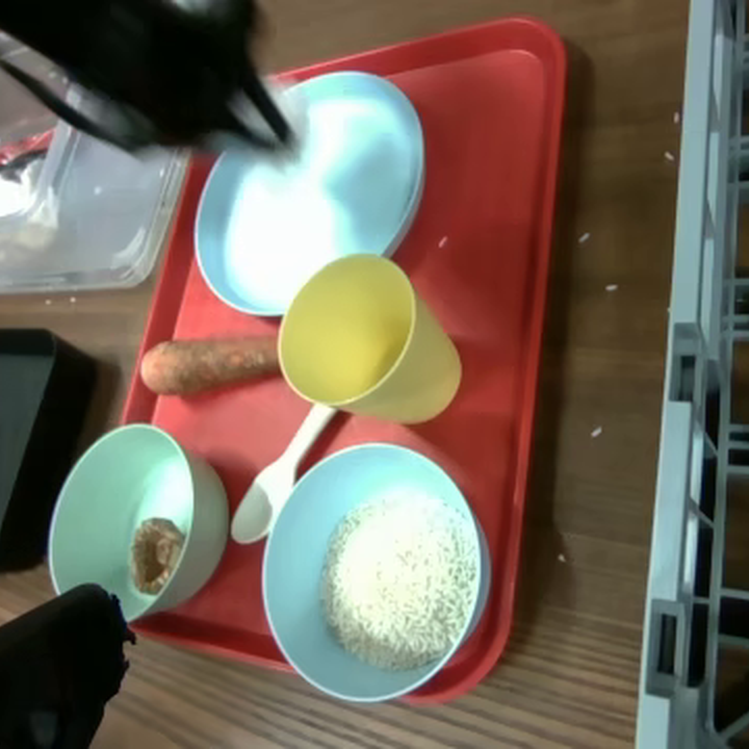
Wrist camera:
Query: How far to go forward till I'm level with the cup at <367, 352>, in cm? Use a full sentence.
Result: The remaining forward travel before the fingers are even with the cup at <367, 352> is 27.0 cm.
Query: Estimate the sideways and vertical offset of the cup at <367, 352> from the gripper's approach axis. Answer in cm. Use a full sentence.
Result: Aligning the claw with the cup at <367, 352> in gripper coordinates takes 4.0 cm to the left and 7.2 cm down.
